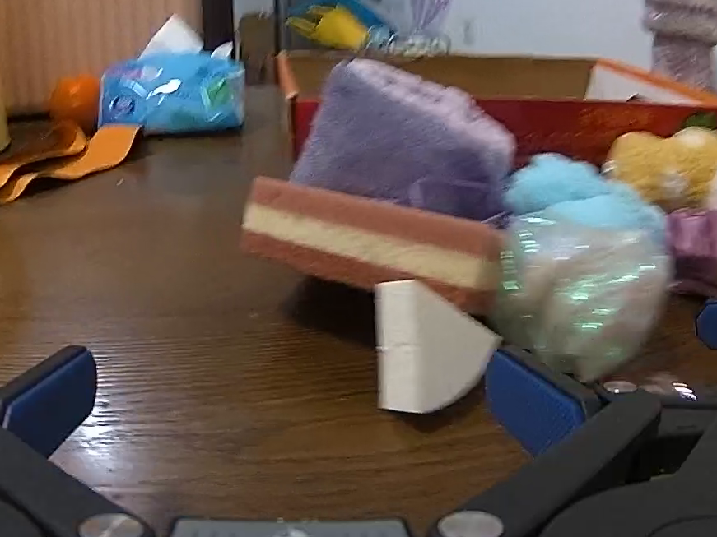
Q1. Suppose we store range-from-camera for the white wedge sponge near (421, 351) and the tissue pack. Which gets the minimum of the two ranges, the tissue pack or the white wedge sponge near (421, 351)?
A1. the white wedge sponge

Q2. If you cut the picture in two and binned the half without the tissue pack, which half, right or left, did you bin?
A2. right

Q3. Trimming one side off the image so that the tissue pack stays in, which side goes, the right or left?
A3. right

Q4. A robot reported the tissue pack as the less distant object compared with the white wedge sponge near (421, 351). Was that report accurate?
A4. no

